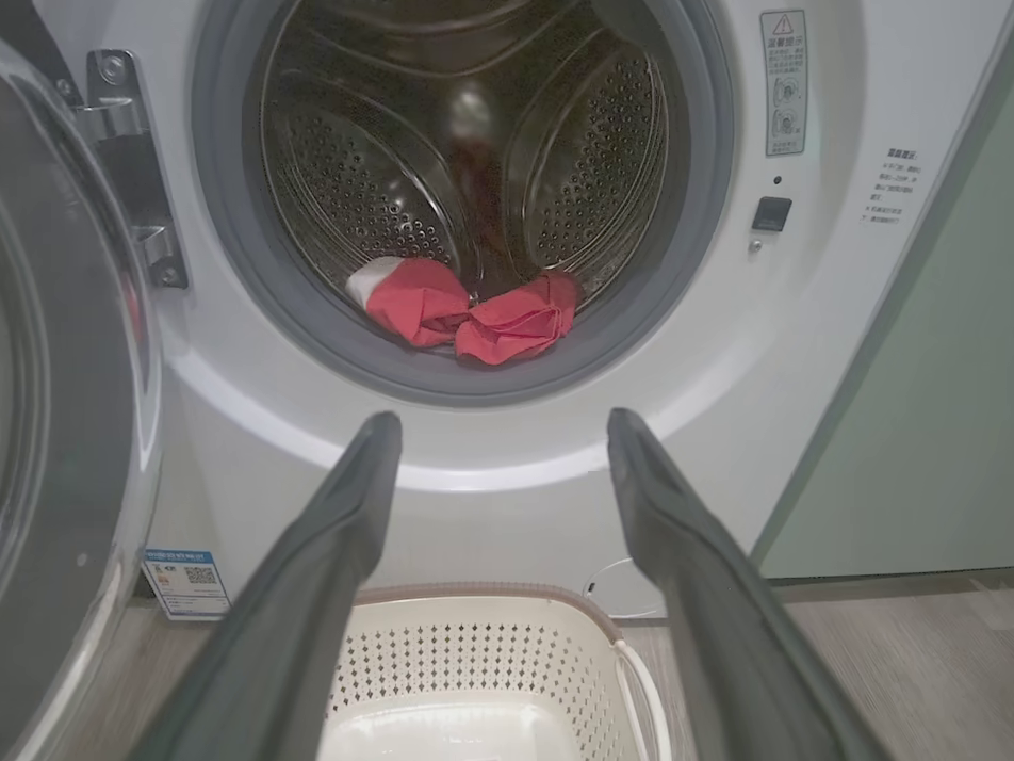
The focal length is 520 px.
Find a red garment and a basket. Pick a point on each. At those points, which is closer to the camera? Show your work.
Red garment: pixel (517, 322), depth ≈ 46.6 cm
Basket: pixel (489, 674), depth ≈ 54.2 cm
Comparison: 46.6 < 54.2
Closer: red garment
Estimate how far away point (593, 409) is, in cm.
45.3
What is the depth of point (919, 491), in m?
0.547
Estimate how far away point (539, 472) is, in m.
0.476
